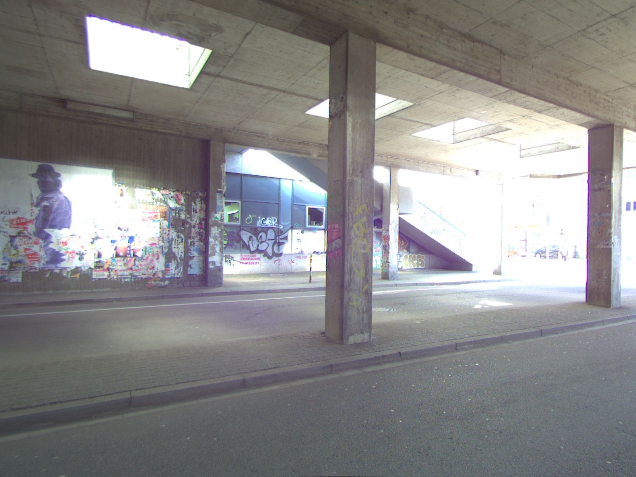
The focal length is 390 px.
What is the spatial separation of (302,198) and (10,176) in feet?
34.0

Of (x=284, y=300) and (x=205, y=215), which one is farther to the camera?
(x=205, y=215)

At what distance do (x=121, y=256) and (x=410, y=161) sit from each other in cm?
1118

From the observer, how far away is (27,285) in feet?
34.8

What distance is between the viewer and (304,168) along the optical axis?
1579 cm

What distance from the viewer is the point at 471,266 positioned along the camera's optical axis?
2067cm

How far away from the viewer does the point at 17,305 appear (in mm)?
9205

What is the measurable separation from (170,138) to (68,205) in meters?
3.26

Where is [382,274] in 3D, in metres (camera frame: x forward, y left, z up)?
(15.89, -2.67, -1.40)

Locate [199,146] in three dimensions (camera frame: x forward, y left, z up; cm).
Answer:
(1253, 369, 276)

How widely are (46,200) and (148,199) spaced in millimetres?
2407

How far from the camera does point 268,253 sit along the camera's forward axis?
56.7ft

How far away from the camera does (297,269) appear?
1775cm

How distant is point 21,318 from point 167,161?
19.7 ft

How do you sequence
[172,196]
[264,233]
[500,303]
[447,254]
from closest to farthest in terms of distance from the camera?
1. [500,303]
2. [172,196]
3. [264,233]
4. [447,254]

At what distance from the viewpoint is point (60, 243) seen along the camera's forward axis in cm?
1089

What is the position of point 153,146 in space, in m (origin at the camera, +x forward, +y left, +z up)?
(11.91, 4.83, 2.61)

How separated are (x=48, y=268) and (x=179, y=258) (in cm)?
322

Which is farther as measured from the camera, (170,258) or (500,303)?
(170,258)

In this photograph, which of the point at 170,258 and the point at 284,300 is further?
the point at 170,258

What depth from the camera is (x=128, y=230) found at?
11620 millimetres

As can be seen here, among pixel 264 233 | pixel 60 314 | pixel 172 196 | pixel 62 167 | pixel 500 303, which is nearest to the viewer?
pixel 60 314

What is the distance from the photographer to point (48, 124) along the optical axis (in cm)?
1076
